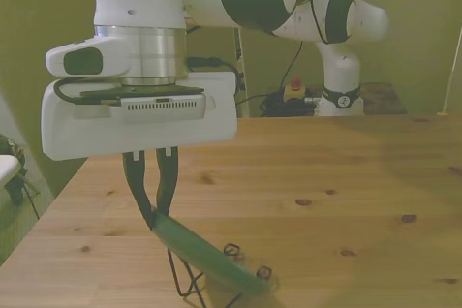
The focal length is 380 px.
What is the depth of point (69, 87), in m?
0.339
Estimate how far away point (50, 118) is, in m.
0.342
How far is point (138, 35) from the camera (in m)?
0.342
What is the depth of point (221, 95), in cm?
42.5
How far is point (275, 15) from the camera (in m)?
0.394
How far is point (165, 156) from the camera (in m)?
0.417
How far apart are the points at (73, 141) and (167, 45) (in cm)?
12.9
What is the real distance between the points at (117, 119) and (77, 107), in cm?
3.6
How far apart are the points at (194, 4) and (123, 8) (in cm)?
8.6
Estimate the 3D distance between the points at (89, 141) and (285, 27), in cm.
51.3
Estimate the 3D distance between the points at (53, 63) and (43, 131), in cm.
6.4
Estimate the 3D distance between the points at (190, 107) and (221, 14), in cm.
10.6
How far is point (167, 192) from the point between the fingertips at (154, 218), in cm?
3.9
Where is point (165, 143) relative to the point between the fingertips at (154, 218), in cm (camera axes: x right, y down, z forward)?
2.0, -8.8, -2.4
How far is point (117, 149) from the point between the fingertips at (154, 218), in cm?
9.9
